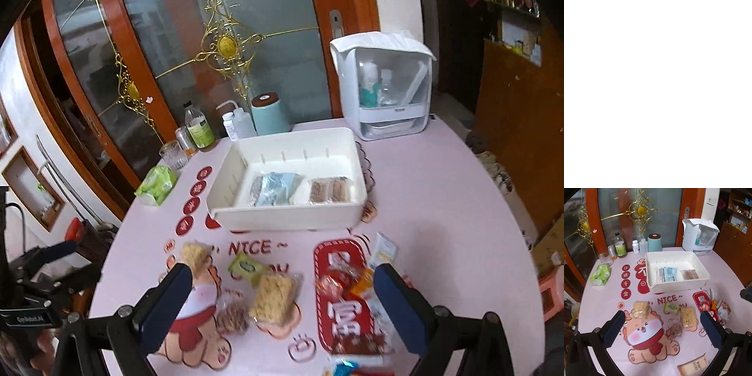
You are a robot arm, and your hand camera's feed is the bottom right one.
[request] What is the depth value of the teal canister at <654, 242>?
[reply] 58.9 cm
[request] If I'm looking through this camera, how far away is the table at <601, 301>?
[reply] 39.9 cm
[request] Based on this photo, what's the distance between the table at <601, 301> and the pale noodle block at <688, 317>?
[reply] 43.2 cm
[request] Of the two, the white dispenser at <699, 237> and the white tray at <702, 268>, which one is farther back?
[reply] The white dispenser
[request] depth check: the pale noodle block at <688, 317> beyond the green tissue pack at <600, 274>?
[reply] Nope
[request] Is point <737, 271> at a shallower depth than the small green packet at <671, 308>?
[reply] Nope
